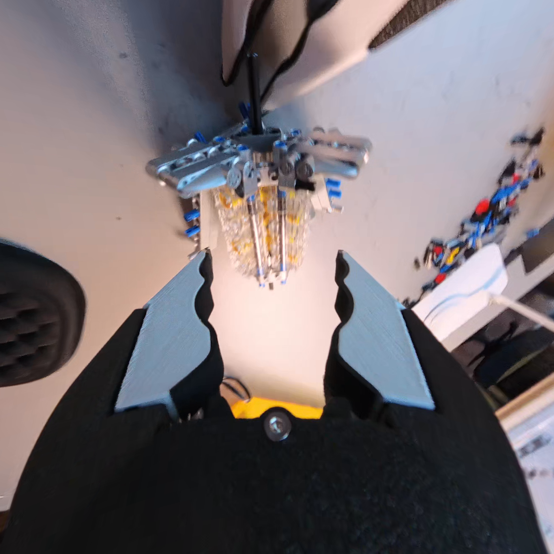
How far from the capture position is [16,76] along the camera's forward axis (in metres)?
0.113

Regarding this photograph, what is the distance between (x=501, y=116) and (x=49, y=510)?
14.04 inches

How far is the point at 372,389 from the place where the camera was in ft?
0.207

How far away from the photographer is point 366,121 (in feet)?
0.584

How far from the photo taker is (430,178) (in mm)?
228

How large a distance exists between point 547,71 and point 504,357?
6.270 ft

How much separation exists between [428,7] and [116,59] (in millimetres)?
143

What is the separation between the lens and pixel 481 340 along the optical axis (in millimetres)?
1649

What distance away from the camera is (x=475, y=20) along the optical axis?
0.535 ft

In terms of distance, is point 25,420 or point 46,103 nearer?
point 46,103

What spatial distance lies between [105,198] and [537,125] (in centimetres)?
39.5

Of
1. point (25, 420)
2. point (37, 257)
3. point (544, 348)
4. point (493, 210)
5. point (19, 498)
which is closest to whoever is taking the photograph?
point (19, 498)

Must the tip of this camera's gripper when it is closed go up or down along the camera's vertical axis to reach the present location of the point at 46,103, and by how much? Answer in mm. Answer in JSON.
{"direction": "up", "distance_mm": 76}

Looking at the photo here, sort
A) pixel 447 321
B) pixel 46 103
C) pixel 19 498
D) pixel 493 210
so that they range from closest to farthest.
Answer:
pixel 19 498
pixel 46 103
pixel 493 210
pixel 447 321

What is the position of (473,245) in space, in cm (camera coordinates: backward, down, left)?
(-30.7, -4.2, -25.9)

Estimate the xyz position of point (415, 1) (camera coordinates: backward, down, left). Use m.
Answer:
(-0.084, -0.099, -0.050)

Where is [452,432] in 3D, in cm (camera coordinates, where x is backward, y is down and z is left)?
(-5.4, 3.7, -4.1)

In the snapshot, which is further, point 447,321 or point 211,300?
point 447,321

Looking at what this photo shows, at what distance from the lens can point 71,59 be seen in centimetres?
11.6

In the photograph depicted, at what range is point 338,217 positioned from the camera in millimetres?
220

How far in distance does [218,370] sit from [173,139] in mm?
146

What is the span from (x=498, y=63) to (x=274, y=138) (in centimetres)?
21.8

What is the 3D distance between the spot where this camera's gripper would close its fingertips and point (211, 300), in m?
0.061

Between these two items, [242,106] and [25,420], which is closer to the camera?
[242,106]

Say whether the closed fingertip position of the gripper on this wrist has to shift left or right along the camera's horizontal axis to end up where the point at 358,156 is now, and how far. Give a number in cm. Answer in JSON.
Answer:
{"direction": "right", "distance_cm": 3.3}

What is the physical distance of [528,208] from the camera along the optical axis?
0.305 m

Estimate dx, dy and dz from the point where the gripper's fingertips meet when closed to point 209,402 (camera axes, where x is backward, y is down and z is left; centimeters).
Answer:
(9.3, 4.6, 1.7)
